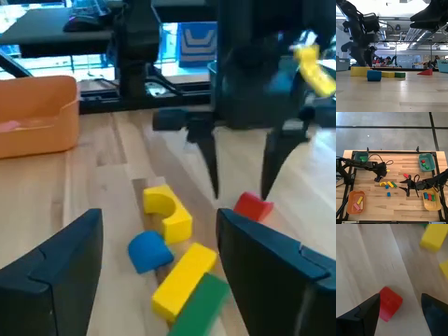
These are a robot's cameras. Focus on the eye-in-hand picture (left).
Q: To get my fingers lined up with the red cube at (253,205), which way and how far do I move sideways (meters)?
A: right by 0.120 meters
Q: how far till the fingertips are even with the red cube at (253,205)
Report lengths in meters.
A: approximately 0.204 meters
